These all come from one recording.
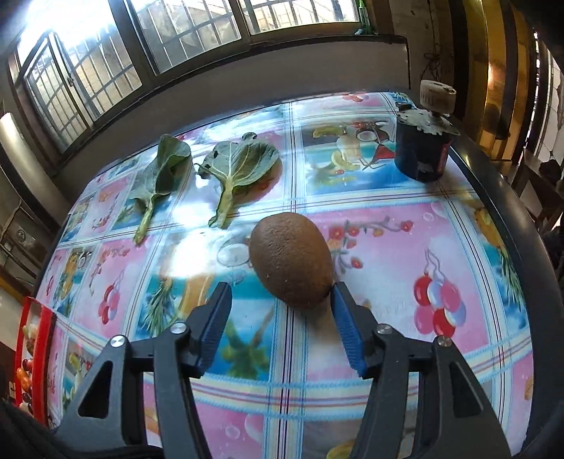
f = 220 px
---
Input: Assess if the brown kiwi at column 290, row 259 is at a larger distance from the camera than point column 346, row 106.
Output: No.
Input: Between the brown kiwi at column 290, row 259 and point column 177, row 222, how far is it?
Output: About 157 mm apart.
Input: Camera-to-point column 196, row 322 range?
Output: About 80 mm from the camera.
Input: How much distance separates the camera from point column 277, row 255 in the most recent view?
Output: The depth is 112 mm.
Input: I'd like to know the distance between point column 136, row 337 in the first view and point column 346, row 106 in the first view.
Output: Straight line: 355 mm.
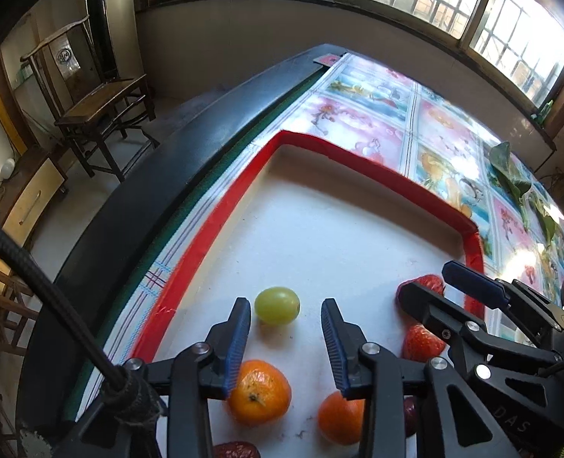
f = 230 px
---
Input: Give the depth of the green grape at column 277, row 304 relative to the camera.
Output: Roughly 118 mm from the viewpoint.
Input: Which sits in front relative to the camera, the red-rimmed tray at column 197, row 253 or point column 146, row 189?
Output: The red-rimmed tray at column 197, row 253 is closer to the camera.
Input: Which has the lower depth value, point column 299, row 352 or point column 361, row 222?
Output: Point column 299, row 352, by the look of it.
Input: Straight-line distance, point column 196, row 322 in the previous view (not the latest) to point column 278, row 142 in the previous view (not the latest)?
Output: Straight line: 220 mm.
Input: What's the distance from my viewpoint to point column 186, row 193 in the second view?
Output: 171 mm, roughly.
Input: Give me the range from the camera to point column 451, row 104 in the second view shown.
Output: Point column 451, row 104 in the second view shown sits about 324 mm away.
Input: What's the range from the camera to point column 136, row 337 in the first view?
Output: 138 mm or so.
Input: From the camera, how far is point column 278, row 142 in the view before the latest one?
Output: 243 mm, roughly.
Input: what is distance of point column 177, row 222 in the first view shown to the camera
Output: Around 213 mm.
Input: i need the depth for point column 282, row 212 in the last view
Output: 168 mm or so.
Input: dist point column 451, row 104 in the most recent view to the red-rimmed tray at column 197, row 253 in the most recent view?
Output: About 506 mm.
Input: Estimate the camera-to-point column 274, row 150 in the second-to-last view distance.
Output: Approximately 233 mm.
